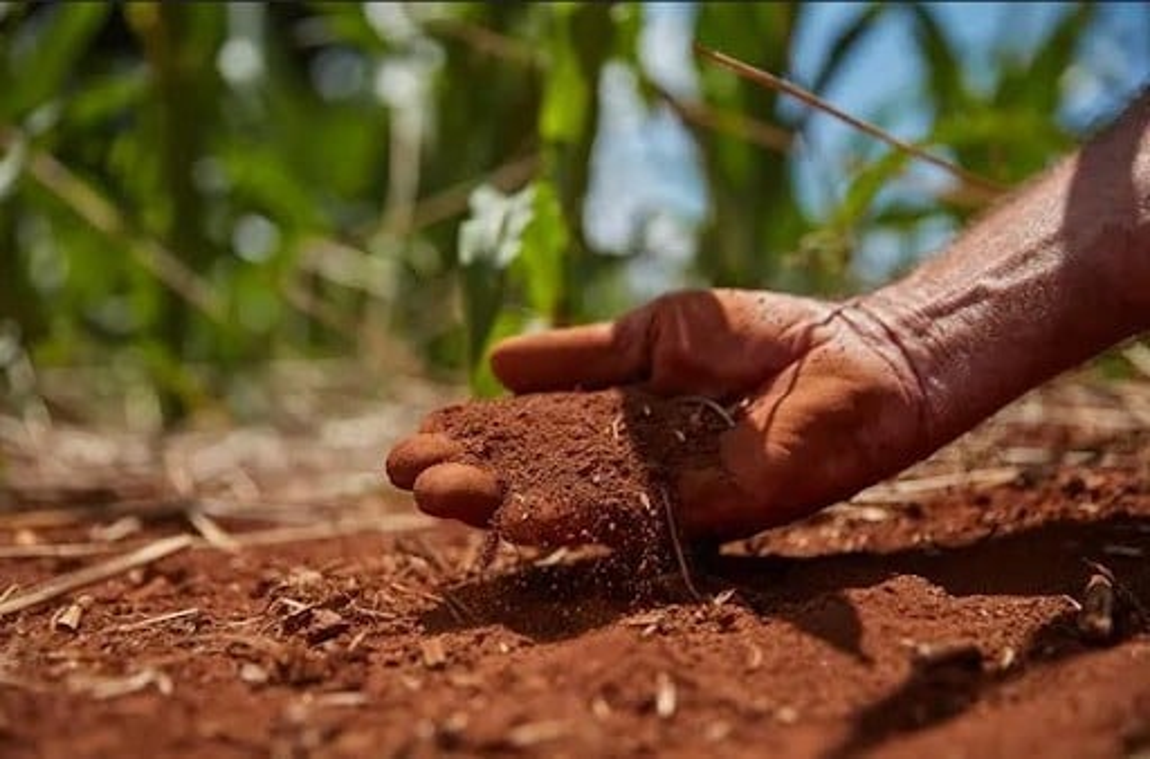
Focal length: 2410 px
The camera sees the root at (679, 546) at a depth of 80.5 cm.
